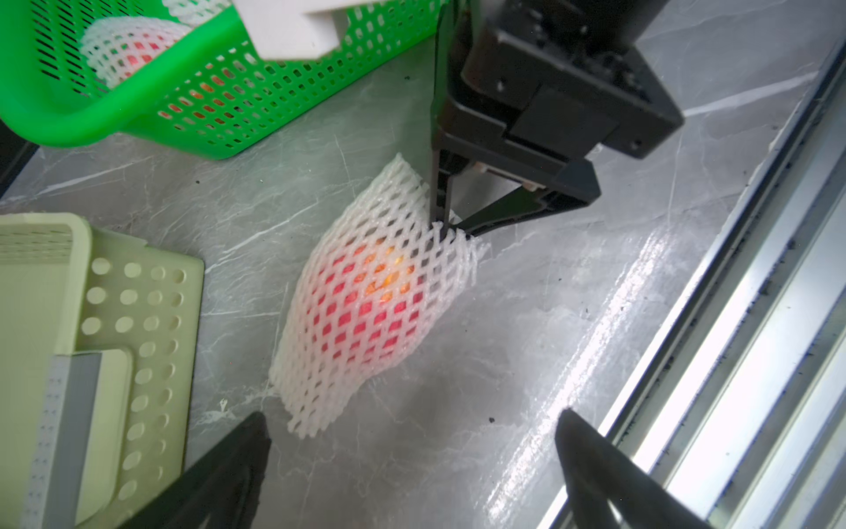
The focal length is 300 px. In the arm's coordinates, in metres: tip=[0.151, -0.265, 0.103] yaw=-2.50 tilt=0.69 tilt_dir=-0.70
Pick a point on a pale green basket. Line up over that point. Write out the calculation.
Pale green basket: pixel (95, 291)
Where the gripper would land: (441, 377)
Error right in the image ≈ -0.173 m
Error up in the image ≈ 0.047 m
Image right, in the arm's axes = (cos(yaw), sin(yaw)) = (cos(-2.50), sin(-2.50)) = (-0.801, -0.598)
Image up, in the arm's axes = (-sin(yaw), cos(yaw)) = (0.598, -0.801)
Move = error right × image right + error up × image up = -0.173 × (-0.801, -0.598) + 0.047 × (0.598, -0.801) = (0.167, 0.066) m
Target = tip + move = (0.151, -0.265) + (0.167, 0.066) = (0.318, -0.199) m
Distance to move = √(0.167² + 0.066²) = 0.180 m
Lined up before the move (within 0.02 m)? 0.180 ≥ 0.02, so no
